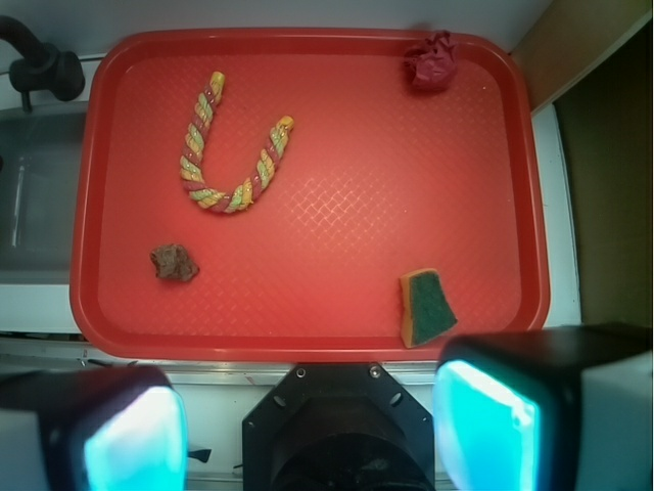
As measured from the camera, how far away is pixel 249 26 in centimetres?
30.2

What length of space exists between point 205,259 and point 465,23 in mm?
317

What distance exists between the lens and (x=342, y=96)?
30.6cm

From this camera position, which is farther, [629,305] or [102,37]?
[102,37]

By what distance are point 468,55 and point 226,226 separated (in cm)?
27.9

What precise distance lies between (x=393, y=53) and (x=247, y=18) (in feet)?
0.455

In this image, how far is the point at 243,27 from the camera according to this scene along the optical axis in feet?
0.994

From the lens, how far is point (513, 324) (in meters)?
0.285

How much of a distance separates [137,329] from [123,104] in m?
0.208

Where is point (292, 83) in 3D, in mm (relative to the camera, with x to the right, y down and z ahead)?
(-17, -154, 307)

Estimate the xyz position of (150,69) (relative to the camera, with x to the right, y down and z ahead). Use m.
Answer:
(-0.152, -0.173, 0.309)

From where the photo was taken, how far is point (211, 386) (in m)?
0.282

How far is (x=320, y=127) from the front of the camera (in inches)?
11.93

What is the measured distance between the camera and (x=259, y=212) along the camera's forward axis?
29.6cm

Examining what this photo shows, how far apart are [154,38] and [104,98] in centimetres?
7.3

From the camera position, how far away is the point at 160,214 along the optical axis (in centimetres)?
29.6

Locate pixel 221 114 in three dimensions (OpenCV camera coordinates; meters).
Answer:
(-0.082, -0.124, 0.304)

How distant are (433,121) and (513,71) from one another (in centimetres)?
9.4

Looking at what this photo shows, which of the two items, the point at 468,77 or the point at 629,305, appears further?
the point at 468,77

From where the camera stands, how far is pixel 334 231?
11.59 inches
